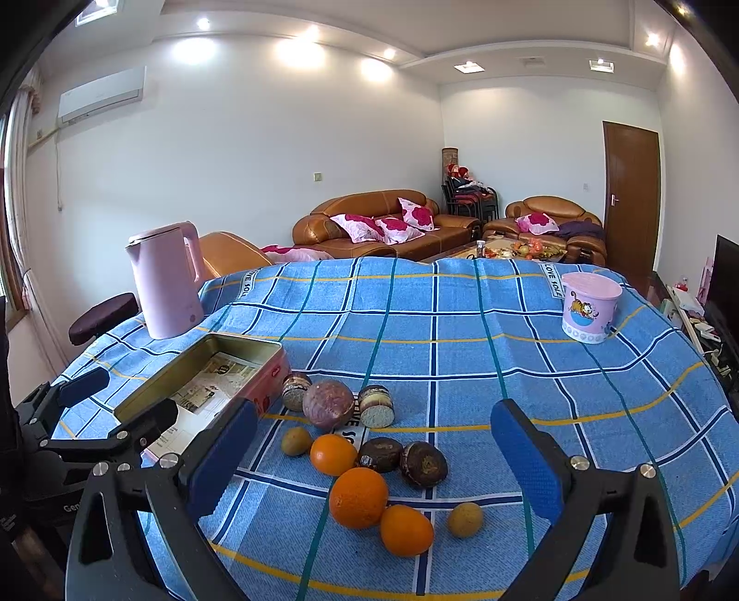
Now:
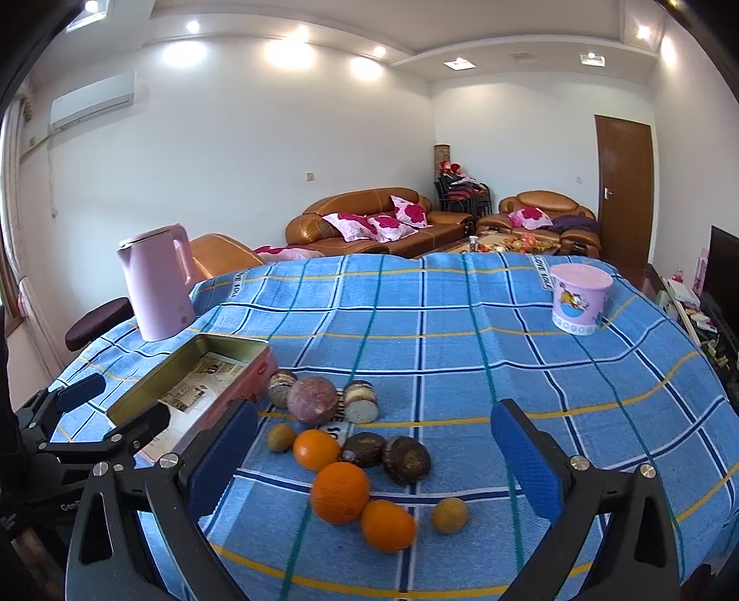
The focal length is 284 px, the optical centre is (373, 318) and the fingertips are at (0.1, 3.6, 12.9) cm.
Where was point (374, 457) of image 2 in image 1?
[391, 463]
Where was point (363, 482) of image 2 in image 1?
[382, 487]
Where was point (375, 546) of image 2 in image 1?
[393, 550]
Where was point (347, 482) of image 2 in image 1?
[366, 488]
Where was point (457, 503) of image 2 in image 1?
[473, 508]
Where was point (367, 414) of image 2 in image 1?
[383, 419]
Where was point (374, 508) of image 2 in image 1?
[392, 513]
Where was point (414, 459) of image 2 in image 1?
[431, 465]
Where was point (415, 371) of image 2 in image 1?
[429, 376]
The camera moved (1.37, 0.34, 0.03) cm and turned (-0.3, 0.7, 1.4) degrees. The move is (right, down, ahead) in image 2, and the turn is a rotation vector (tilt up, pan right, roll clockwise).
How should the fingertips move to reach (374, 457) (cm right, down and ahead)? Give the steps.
In image 1: (391, 463)
Lens distortion: too large to triangulate
Estimated depth ~ 20.2 cm
Right of the camera ~ 0.1 cm
Down from the camera ~ 10.8 cm
From the fingertips = (right, down, depth) - fingertips = (0.1, 10.8, 20.2) - (0.1, 3.6, 12.9) = (0.0, 7.2, 7.3) cm
Between the fingers? no
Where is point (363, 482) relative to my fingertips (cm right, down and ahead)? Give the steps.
In image 1: (382, 487)
Lens distortion: too large to triangulate
Estimated depth ~ 16.9 cm
Right of the camera ~ -0.6 cm
Down from the camera ~ 11.1 cm
From the fingertips = (right, down, depth) - fingertips = (-0.6, 11.1, 16.9) - (0.1, 3.6, 12.9) = (-0.7, 7.5, 4.0) cm
Between the fingers? no
